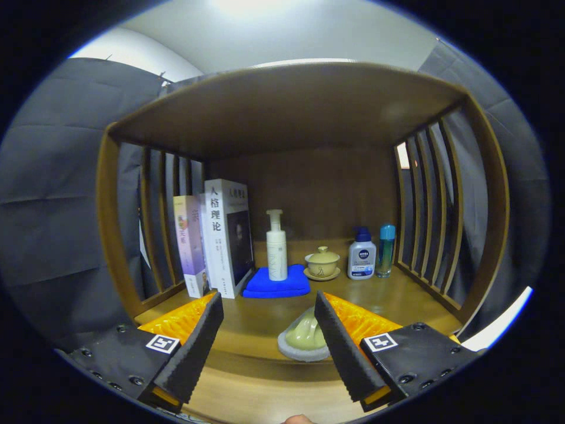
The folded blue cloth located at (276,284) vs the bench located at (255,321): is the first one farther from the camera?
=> yes
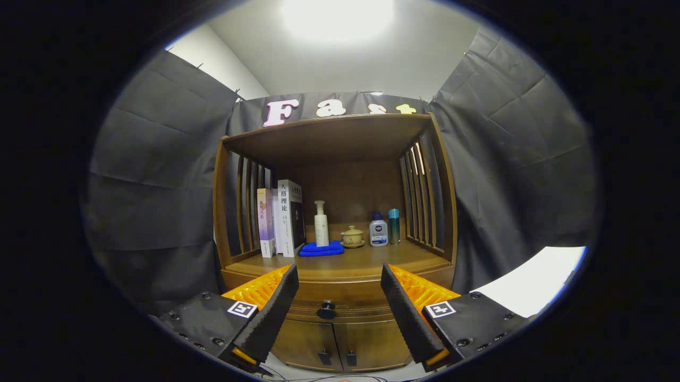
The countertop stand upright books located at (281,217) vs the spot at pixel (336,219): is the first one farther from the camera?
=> no
